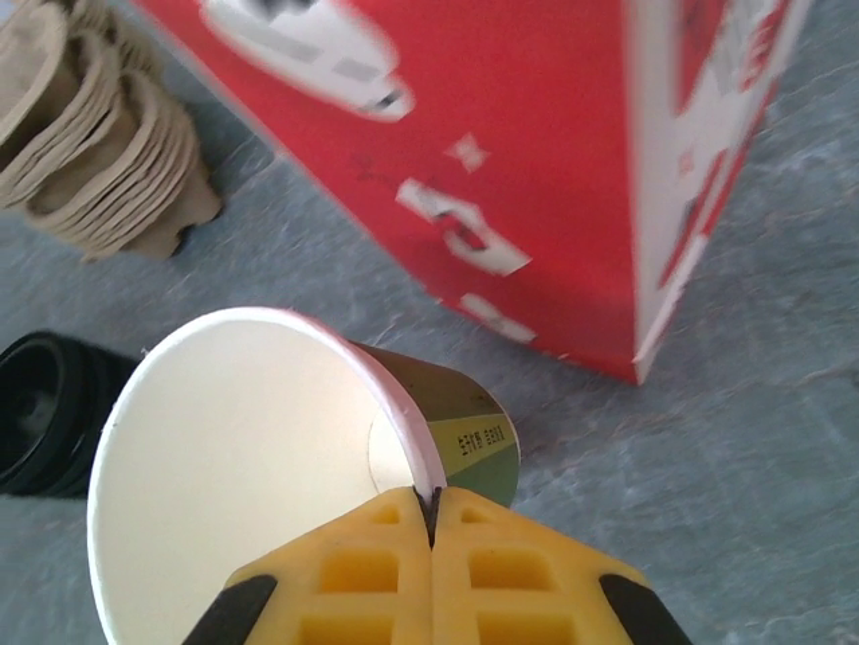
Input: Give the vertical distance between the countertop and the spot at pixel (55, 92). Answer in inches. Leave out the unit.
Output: 4.9
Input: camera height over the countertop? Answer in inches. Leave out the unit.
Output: 9.7
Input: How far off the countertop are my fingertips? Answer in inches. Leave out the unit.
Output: 6.0
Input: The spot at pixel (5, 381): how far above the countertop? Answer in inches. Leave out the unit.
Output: 2.6
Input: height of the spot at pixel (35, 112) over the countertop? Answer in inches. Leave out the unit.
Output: 5.0
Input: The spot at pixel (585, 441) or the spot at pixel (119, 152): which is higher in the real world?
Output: spot at pixel (119, 152)
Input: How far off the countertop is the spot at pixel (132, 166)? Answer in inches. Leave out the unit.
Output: 3.2
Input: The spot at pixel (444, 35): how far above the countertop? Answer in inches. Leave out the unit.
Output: 7.8
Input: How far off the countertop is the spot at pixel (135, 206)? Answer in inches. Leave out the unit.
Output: 2.6
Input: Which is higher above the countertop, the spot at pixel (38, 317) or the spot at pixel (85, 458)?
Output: spot at pixel (85, 458)
